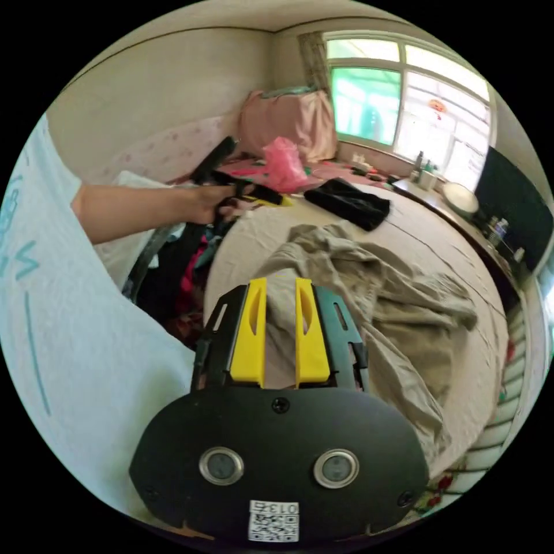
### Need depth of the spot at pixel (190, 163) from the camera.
About 60.9 inches.

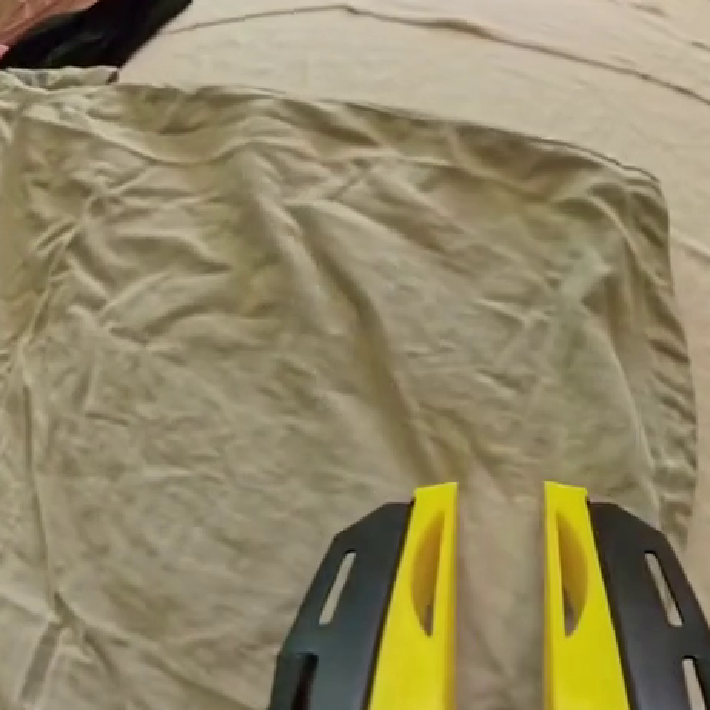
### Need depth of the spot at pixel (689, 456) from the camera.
About 6.2 inches.

